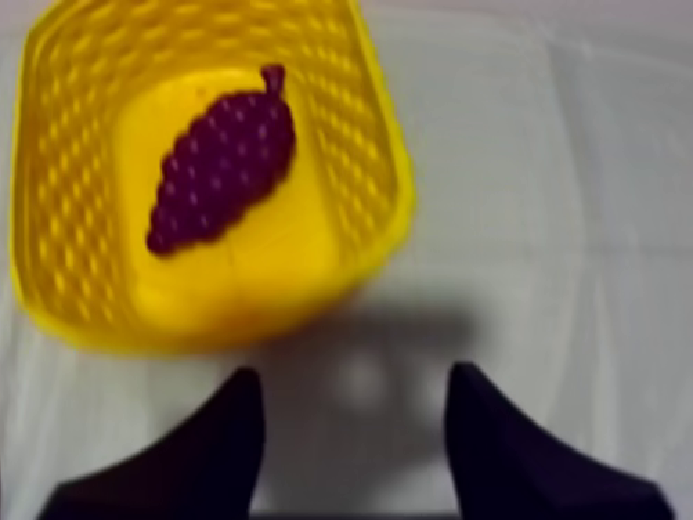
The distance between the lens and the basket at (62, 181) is 25.4 centimeters.
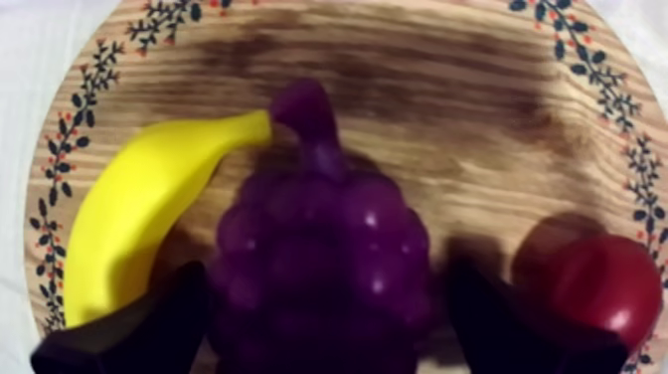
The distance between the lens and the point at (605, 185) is 12.3 centimeters.
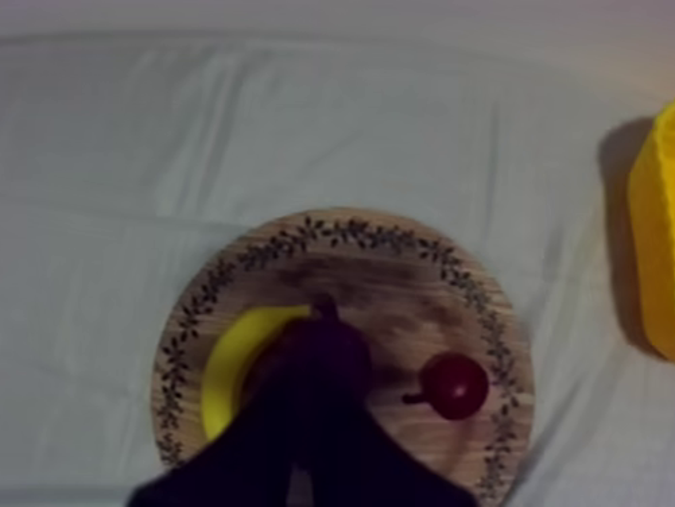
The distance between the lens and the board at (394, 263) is 41.5 centimeters.
